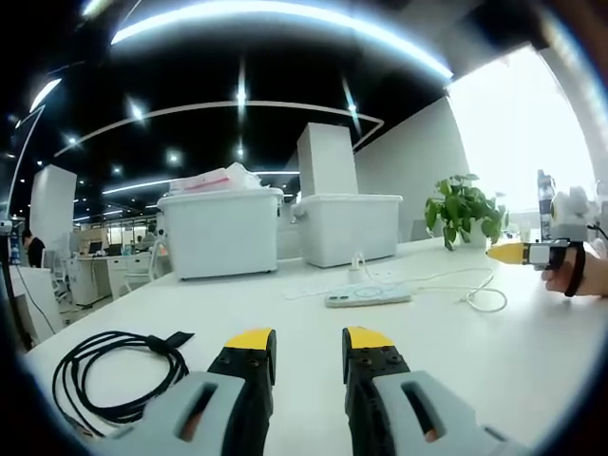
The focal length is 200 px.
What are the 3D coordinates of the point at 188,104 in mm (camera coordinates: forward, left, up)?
(2023, 1729, 1801)

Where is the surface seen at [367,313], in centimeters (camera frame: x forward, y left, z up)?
(27.5, -8.5, -12.3)

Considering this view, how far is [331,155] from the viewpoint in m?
3.04

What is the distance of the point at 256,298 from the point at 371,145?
14.006 ft

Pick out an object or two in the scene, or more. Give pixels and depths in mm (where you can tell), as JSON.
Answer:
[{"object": "black cable", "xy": [109, 381]}, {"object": "dark strap", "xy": [176, 339], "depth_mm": 192}, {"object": "storage bins", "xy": [223, 232], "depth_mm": 593}, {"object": "plant", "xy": [463, 209], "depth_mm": 631}, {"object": "desktop", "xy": [457, 352], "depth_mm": 128}]

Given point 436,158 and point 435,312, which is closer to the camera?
point 435,312

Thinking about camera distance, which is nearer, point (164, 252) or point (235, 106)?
point (164, 252)

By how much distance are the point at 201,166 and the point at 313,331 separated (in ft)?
16.82

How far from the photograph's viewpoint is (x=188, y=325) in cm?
24.9

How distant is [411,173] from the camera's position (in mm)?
2882

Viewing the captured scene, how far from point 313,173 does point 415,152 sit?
1710 millimetres

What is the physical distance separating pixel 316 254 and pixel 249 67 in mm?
2593

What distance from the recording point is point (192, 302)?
0.36m

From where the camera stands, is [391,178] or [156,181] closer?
[391,178]

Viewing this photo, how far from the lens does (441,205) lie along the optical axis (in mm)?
748

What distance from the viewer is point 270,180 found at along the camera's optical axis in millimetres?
5470

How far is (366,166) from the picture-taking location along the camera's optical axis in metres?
4.18

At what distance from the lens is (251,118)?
302.3 centimetres
